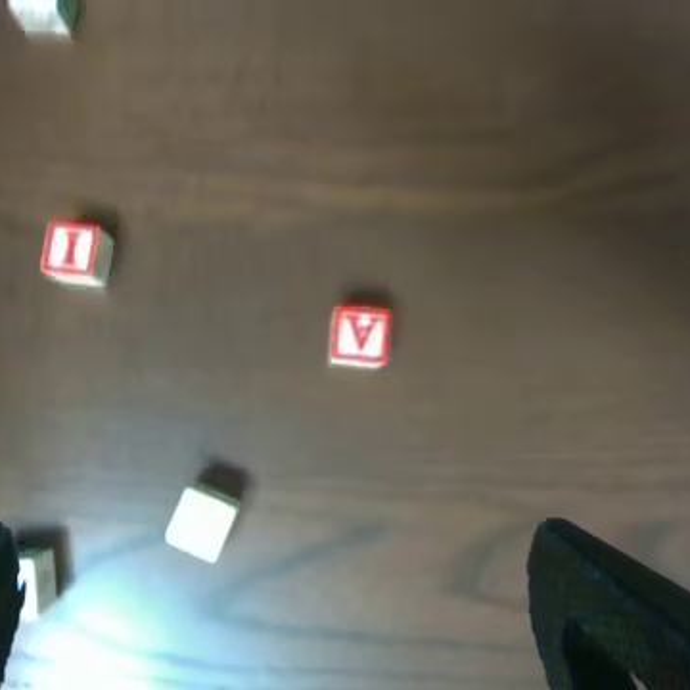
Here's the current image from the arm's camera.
the white block at (204, 518) breadth = 0.03 meters.
